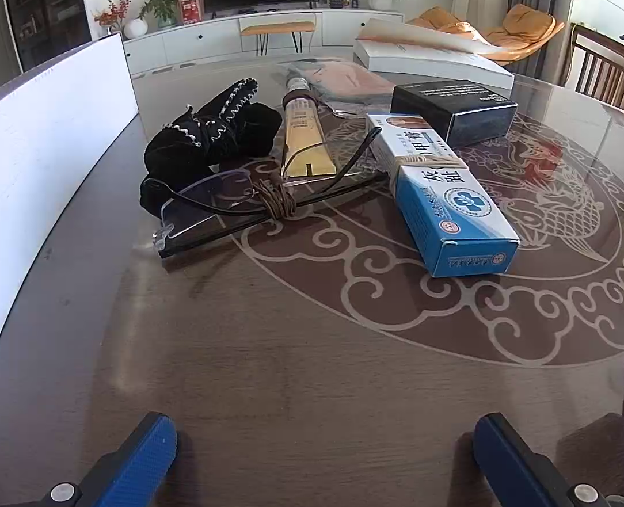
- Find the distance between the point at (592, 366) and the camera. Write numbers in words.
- twelve centimetres
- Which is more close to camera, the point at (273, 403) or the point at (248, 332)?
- the point at (273, 403)
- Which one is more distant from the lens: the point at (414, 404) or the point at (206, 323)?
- the point at (206, 323)
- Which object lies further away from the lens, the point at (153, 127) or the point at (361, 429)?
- the point at (153, 127)
